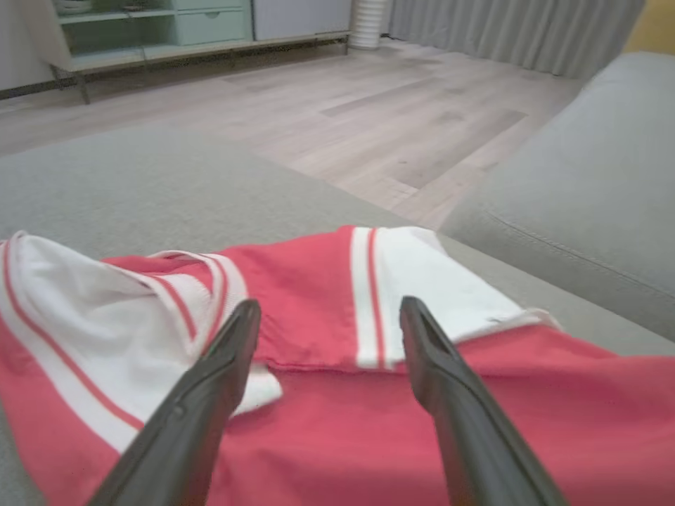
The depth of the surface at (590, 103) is 82.4 centimeters.
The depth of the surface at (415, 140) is 150.2 centimeters.
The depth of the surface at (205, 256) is 19.5 centimeters.
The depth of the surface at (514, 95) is 224.8 centimeters.
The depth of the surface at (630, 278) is 35.1 centimeters.
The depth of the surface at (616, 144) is 56.4 centimeters.
